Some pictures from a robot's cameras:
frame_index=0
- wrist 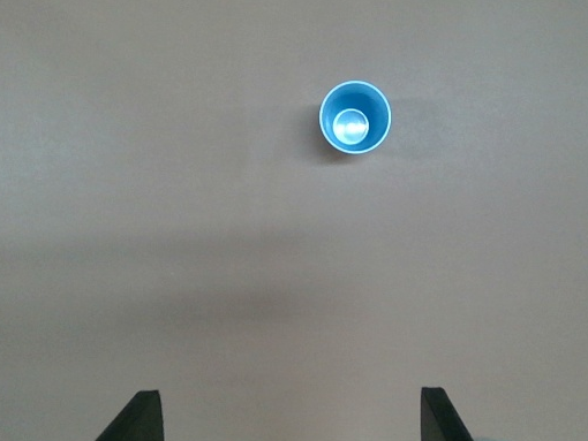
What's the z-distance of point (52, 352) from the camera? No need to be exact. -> Around 68 centimeters.
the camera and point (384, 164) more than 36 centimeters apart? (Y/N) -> Y.
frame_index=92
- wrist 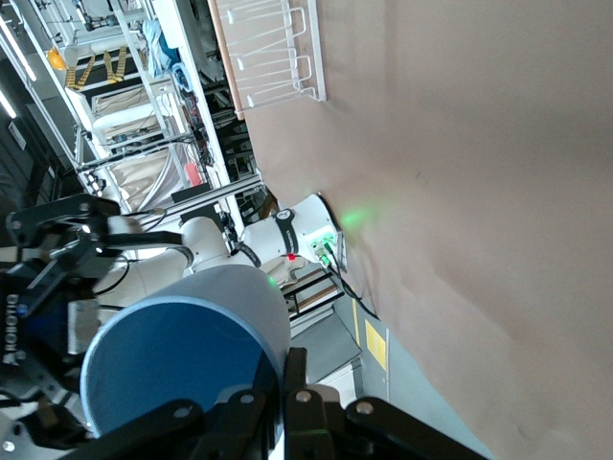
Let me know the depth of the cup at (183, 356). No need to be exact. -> The cup at (183, 356) sits about 20 centimeters away.
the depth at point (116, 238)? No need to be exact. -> I'd estimate 32 centimeters.
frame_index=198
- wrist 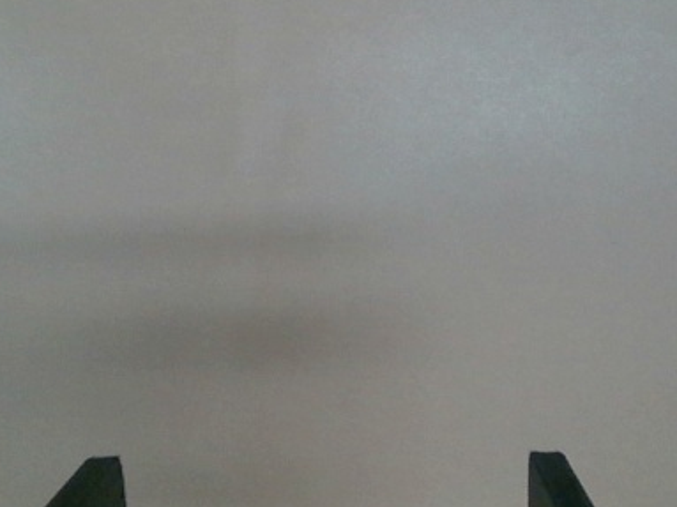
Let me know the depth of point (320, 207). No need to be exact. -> Estimated at 59 centimeters.
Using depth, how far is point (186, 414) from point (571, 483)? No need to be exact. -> Close to 54 centimeters.
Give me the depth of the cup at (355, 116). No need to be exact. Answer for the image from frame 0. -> 58 centimeters from the camera.
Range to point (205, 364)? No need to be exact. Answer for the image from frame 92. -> Its depth is about 21 centimeters.
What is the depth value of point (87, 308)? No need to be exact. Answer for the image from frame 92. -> I'd say 30 centimeters.
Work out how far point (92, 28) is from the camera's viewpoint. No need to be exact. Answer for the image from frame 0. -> Roughly 62 centimeters.
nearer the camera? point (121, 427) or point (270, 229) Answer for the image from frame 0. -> Point (121, 427) sits closer.
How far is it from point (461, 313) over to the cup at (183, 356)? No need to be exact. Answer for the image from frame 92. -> Somewhere around 56 centimeters.
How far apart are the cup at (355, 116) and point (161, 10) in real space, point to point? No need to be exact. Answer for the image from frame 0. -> 29 centimeters
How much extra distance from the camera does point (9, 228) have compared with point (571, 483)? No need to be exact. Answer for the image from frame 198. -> By about 48 centimeters.
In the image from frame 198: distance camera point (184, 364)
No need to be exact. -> Looks like 62 centimeters.
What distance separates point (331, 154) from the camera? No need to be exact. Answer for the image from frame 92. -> It's about 91 centimeters away.
